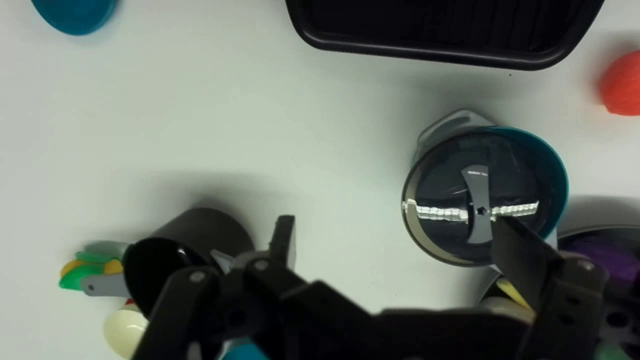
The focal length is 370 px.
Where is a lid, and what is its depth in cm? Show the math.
Location: (476, 180)
Edge pixels: (413, 237), (535, 156)
Size in pixels = sqrt((535 - 413)^2 + (237 - 156)^2) = 146 px
Physical size ≈ 11.6 cm
Distance = focal length * physical size / size in pixels = 370 * 11.6 / 146 = 29.4 cm
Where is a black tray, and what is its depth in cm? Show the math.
Location: (510, 34)
Edge pixels: (300, 35), (583, 35)
Size in pixels = 583 - 300 = 283 px
Physical size ≈ 23.1 cm
Distance = focal length * physical size / size in pixels = 370 * 23.1 / 283 = 30.2 cm
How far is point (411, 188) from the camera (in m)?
0.293
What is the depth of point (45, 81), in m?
0.396
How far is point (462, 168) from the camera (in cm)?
28.5
